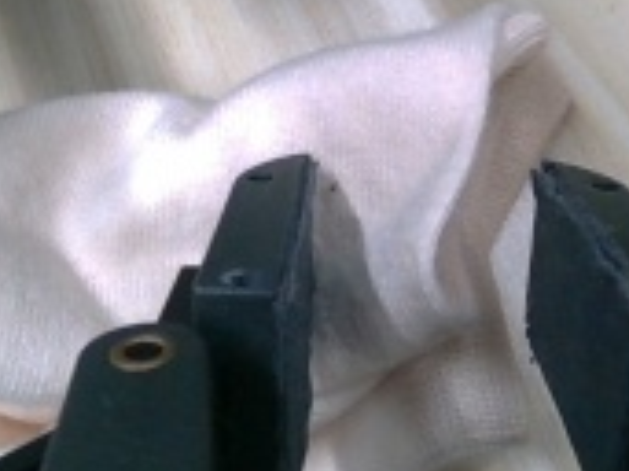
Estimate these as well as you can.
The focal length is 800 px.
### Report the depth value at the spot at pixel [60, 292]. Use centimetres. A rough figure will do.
approximately 9 cm

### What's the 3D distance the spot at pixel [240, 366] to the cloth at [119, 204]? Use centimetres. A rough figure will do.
approximately 3 cm

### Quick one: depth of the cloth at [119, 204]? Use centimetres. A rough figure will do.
approximately 9 cm

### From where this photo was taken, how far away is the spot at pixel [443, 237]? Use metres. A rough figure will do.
approximately 0.09 m

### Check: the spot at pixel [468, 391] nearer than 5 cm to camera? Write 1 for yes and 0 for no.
0

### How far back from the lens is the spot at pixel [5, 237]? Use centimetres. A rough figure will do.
approximately 9 cm

